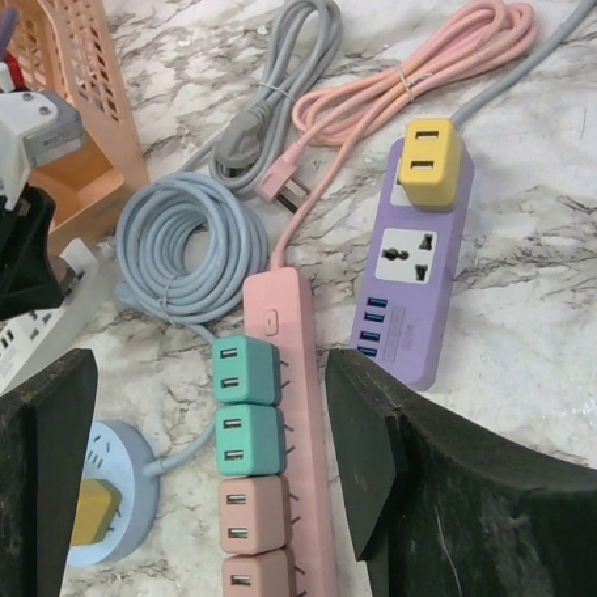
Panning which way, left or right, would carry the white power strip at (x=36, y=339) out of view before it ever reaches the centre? Right.
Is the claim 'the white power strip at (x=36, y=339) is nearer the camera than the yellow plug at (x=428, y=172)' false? Yes.
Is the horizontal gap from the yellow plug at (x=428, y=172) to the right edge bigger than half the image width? No.
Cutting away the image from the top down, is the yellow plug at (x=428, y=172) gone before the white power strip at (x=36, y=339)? Yes.
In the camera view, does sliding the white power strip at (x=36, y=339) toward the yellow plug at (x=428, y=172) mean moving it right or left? Right.
